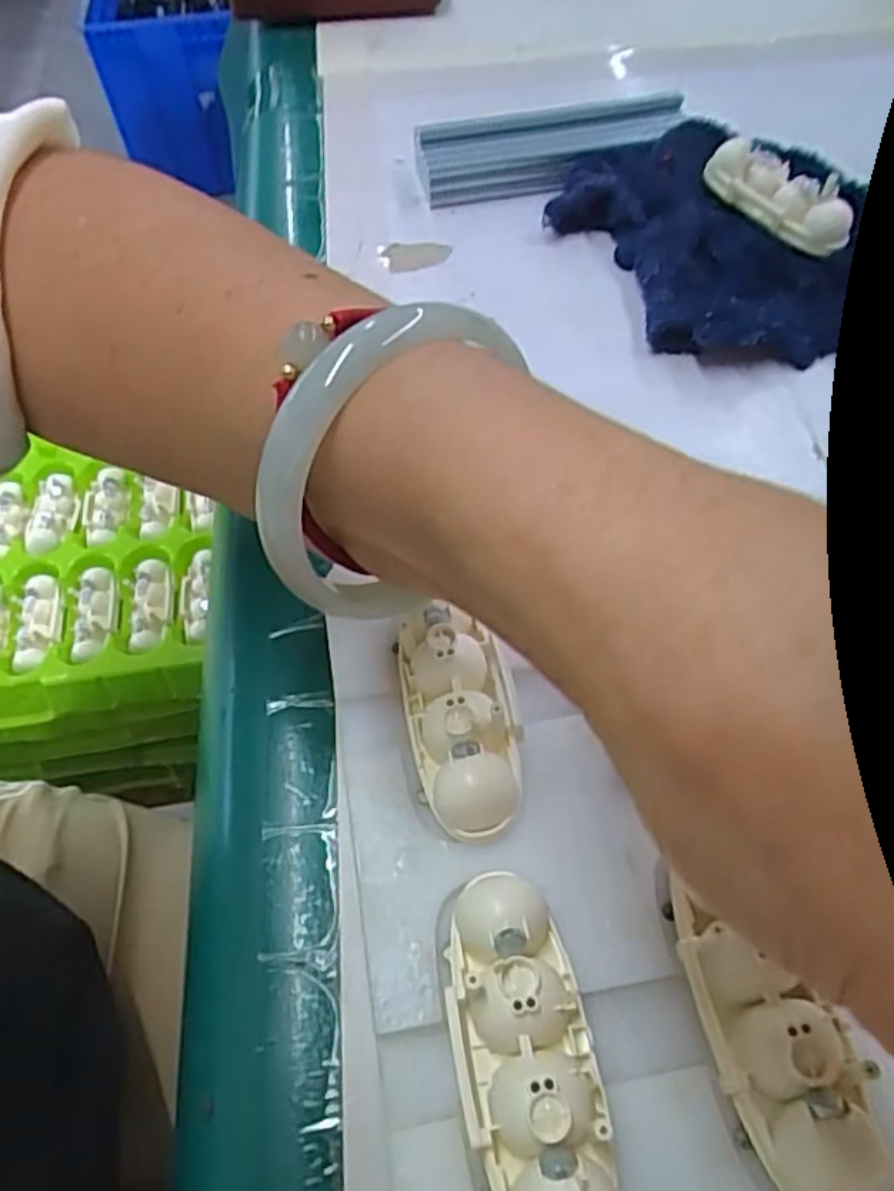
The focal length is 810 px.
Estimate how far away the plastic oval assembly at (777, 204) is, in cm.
30.9
